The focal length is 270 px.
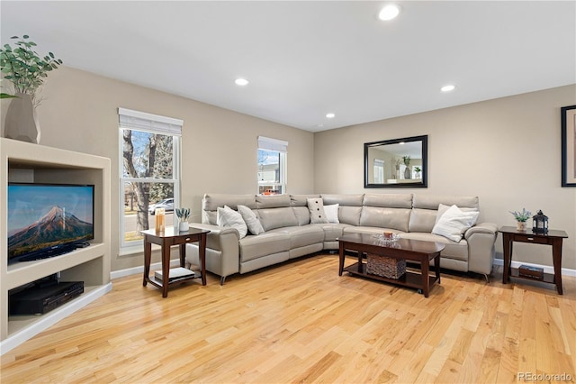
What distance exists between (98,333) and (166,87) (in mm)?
2827

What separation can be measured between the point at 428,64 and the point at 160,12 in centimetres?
254

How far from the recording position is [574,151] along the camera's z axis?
11.2 ft

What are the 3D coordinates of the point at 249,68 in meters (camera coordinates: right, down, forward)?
(-0.41, -1.33, 2.96)

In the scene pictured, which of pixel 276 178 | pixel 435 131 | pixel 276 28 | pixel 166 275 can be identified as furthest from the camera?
pixel 276 178

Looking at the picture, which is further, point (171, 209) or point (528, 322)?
point (171, 209)

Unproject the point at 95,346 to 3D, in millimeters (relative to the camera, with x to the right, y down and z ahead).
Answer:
(-1328, 1067, 1890)

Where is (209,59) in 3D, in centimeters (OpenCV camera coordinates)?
(-79, -133, 275)

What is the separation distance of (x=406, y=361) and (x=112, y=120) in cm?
376

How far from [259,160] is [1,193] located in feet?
11.9

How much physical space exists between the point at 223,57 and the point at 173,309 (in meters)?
2.43

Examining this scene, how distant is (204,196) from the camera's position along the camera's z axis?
389cm

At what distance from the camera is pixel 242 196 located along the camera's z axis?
4.18 meters

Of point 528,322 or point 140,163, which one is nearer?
point 528,322

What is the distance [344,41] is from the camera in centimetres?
241

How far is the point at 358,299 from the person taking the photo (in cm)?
271

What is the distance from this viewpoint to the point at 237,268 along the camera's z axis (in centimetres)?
325

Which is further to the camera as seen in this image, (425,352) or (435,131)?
(435,131)

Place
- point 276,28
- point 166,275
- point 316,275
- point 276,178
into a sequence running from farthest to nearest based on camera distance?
point 276,178
point 316,275
point 166,275
point 276,28

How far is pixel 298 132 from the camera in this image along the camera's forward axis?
584 cm

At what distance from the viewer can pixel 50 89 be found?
2.83 meters

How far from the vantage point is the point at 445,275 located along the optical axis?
3.50 meters

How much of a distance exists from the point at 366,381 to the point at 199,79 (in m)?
3.32
